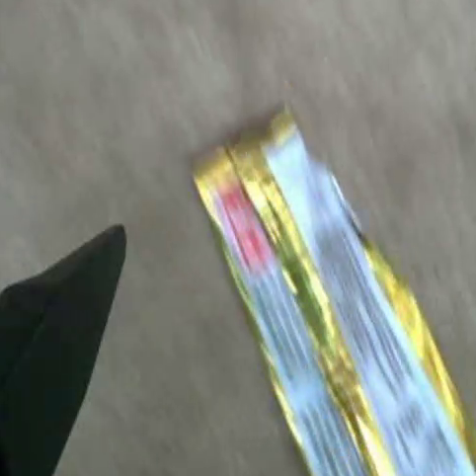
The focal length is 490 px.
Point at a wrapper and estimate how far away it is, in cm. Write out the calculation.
Pixel: (366, 391)
Edge pixels: (266, 362), (416, 302)
Size in pixels = sqrt((416 - 266)**2 + (362 - 302)**2) = 162 px
Physical size ~ 6.7 cm
Depth = focal length * physical size / size in pixels = 490 * 6.7 / 162 = 20.3 cm
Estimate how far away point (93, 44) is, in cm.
21.7
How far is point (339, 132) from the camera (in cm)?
22.6
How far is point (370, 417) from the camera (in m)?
0.19
